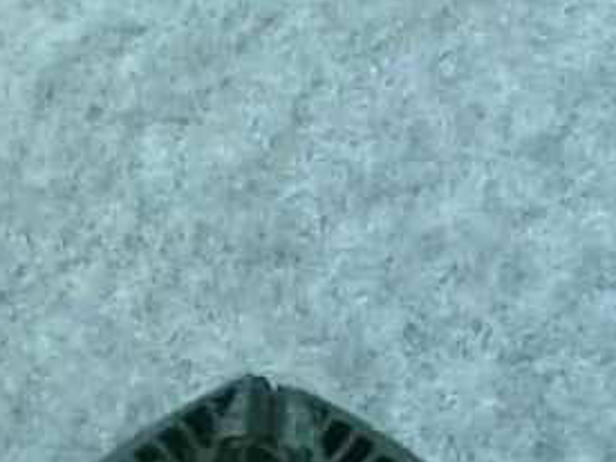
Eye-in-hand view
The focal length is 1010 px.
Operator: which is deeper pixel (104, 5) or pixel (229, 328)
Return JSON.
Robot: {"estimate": "pixel (104, 5)"}
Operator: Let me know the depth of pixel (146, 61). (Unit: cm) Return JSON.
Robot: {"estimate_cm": 20.1}
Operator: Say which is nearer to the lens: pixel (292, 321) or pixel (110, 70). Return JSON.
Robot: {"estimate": "pixel (292, 321)"}
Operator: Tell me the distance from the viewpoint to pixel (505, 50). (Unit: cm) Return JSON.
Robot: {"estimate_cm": 18.1}
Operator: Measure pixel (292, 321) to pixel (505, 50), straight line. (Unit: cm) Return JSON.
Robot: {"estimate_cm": 6.2}
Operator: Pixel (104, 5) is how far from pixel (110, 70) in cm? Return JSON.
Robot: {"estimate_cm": 1.6}
